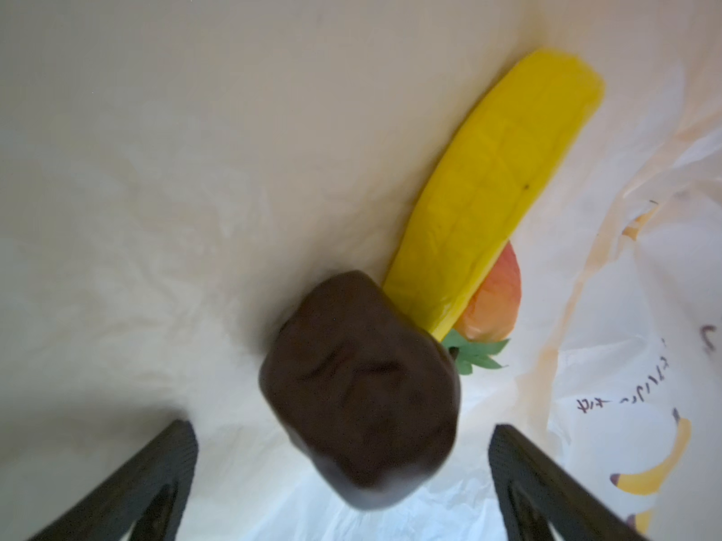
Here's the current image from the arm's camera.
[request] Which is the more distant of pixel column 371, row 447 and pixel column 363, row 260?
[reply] pixel column 363, row 260
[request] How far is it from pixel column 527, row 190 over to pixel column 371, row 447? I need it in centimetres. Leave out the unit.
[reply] 8.0
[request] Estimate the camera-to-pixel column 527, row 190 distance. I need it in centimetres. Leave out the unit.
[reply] 9.2
